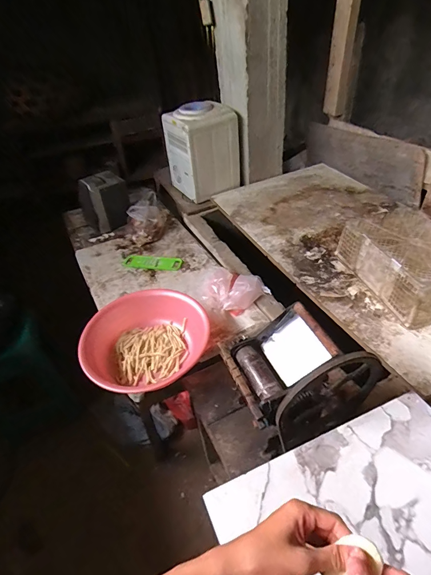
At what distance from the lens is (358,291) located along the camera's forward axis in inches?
51.42

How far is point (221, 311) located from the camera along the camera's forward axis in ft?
4.30

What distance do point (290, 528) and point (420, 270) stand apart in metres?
1.02

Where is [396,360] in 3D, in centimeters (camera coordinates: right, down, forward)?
(55.2, 22.4, 106.5)

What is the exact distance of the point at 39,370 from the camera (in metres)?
1.67

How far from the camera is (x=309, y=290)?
4.401 feet

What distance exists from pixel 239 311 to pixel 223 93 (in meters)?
1.27

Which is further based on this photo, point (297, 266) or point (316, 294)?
point (297, 266)

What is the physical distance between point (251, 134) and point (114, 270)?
102.9cm

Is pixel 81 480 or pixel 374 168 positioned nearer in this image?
pixel 81 480

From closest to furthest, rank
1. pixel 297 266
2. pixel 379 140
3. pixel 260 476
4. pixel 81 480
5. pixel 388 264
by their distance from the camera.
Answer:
1. pixel 260 476
2. pixel 388 264
3. pixel 297 266
4. pixel 81 480
5. pixel 379 140

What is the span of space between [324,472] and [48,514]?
141.8cm

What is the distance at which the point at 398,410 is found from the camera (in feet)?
2.39

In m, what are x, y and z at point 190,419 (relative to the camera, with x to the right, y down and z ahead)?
(-0.112, 0.584, 1.543)

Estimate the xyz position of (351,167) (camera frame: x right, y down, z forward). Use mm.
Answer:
(770, -679, 1982)

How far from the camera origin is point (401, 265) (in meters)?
1.15

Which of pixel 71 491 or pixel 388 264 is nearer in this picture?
pixel 388 264

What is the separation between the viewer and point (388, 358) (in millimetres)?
1077

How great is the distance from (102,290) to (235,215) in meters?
0.78

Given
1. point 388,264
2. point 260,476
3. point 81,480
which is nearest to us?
point 260,476

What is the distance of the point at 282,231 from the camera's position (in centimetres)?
164.6

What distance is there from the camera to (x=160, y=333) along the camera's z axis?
124.7 centimetres

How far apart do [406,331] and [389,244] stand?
0.31 meters
